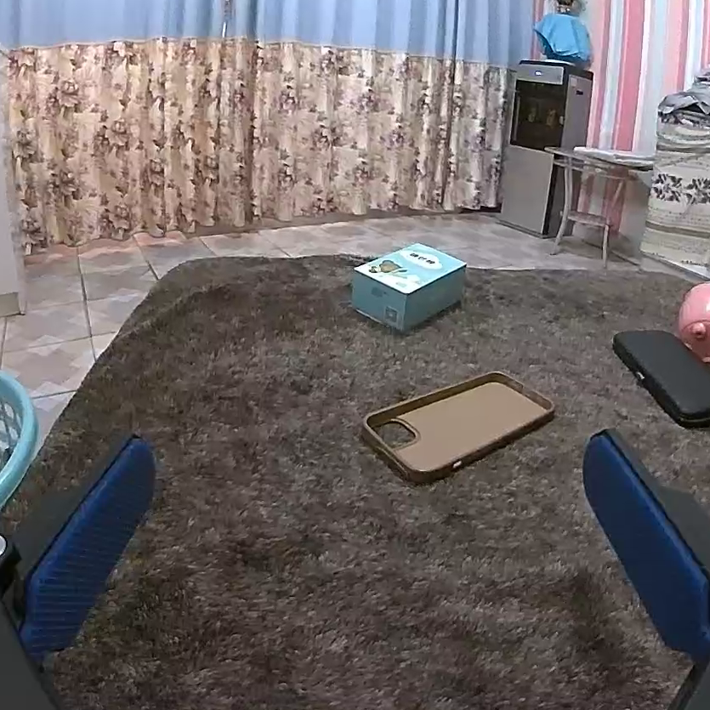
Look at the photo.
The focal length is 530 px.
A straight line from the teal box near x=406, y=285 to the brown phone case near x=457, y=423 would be 169 mm long.
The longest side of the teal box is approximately 124 mm.
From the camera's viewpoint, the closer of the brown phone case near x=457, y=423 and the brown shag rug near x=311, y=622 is the brown shag rug.
